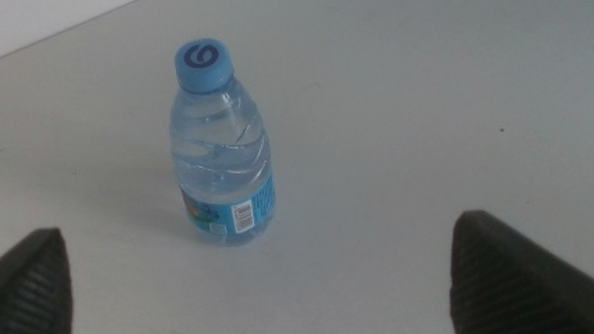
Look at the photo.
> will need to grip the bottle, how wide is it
about 5.8 centimeters
